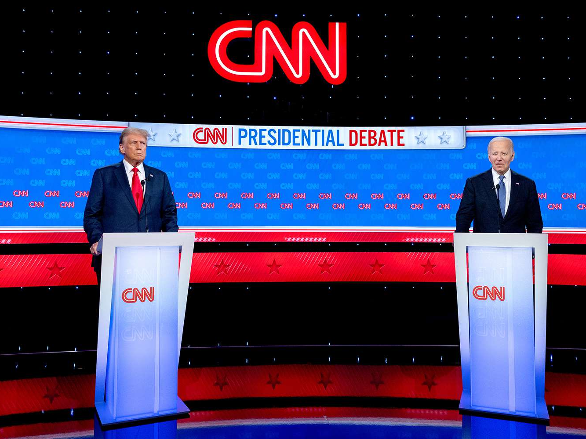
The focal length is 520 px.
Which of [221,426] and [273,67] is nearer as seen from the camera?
[221,426]

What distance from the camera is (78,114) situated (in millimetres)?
5102

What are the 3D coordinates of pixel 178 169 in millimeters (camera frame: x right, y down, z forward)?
(-1153, -508, 5252)

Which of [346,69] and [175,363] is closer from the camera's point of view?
[175,363]

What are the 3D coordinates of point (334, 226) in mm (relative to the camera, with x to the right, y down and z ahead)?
(430, 75, 5398)

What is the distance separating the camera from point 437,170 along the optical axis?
5378 millimetres

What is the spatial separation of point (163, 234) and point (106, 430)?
3.53ft

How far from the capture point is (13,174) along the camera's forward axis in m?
4.91

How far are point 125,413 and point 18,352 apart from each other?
7.76ft

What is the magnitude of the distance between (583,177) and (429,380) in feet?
9.39

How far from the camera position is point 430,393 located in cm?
349

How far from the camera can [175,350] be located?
297cm

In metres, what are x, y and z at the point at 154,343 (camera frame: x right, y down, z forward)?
(-0.77, 0.69, 2.90)

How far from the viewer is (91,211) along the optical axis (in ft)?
10.8

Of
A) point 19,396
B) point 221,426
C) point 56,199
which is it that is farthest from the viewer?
point 56,199

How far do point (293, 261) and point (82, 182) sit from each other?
2.23 m

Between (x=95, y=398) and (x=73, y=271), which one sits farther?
(x=73, y=271)

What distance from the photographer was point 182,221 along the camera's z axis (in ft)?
17.1

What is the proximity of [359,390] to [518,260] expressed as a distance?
142cm

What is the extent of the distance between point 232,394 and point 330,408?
2.32 ft

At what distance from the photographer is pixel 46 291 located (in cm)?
518

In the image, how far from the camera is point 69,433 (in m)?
2.74

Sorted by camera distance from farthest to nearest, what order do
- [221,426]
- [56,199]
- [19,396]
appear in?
[56,199] → [19,396] → [221,426]
